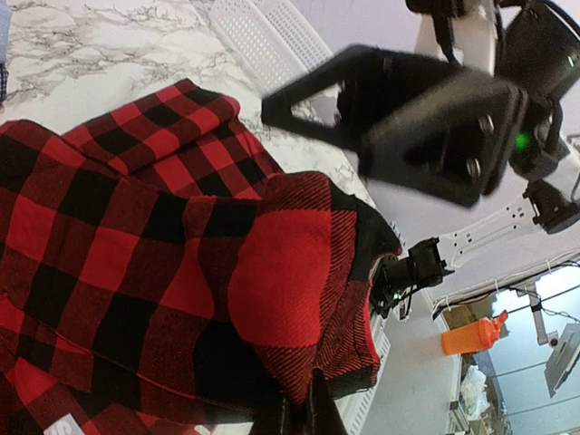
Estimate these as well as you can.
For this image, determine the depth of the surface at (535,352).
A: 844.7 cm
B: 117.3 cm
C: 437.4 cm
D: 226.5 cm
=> D
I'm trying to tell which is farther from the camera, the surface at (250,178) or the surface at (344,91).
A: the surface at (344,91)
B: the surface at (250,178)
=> B
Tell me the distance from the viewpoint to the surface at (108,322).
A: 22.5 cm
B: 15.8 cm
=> B
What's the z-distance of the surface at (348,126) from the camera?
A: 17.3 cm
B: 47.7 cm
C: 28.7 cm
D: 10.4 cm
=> A
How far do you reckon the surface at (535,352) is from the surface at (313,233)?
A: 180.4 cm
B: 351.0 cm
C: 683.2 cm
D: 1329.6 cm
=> B
